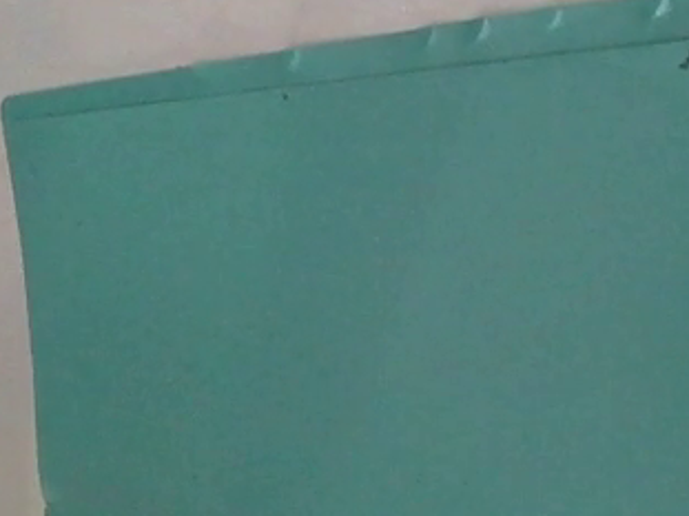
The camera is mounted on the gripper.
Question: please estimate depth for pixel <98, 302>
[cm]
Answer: 34.7 centimetres.

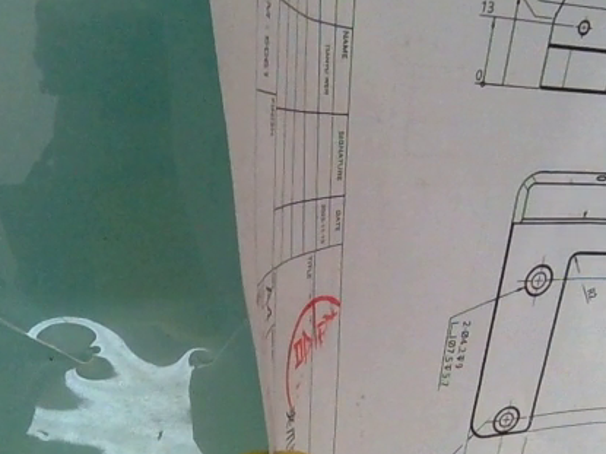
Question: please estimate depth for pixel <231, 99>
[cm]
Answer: 11.2 centimetres.

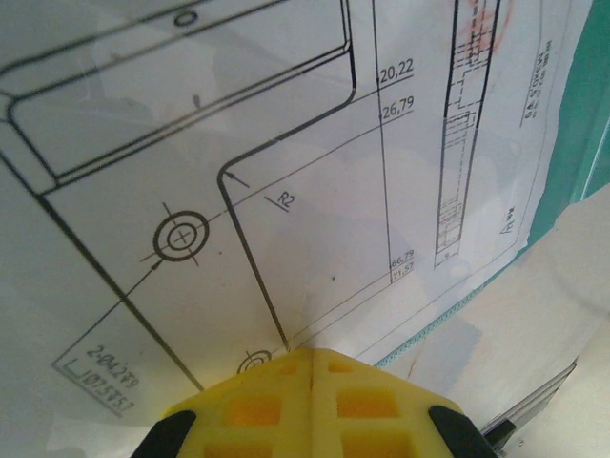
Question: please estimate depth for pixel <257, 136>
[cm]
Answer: 6.6 centimetres.

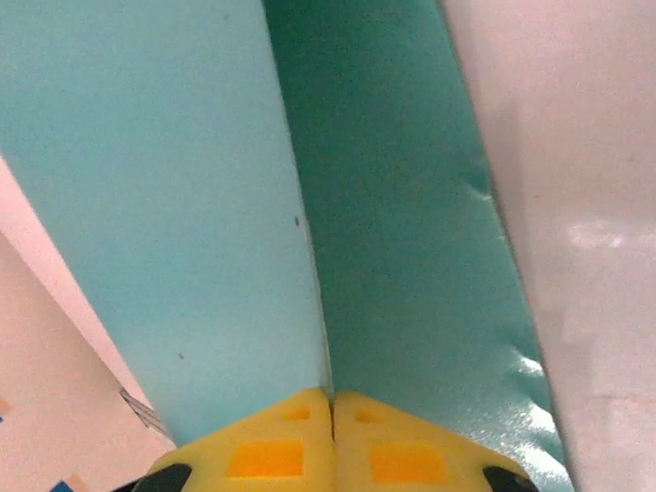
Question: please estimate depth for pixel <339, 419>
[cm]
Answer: 7.6 centimetres.

